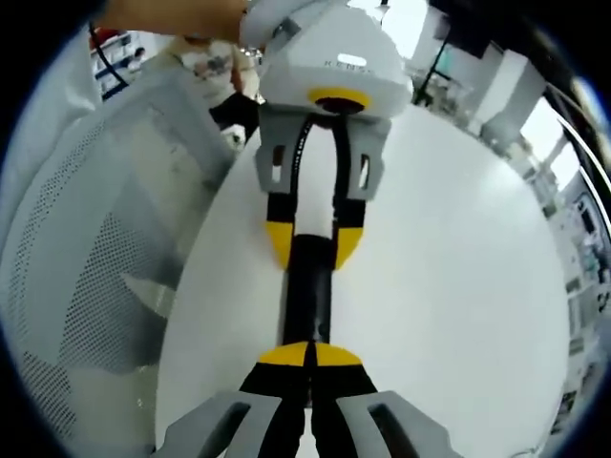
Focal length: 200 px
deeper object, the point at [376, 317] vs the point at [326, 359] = point at [376, 317]
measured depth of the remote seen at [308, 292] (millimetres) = 162
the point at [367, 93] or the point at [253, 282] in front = point at [367, 93]
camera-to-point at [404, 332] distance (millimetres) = 168
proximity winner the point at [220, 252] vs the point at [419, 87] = point at [220, 252]
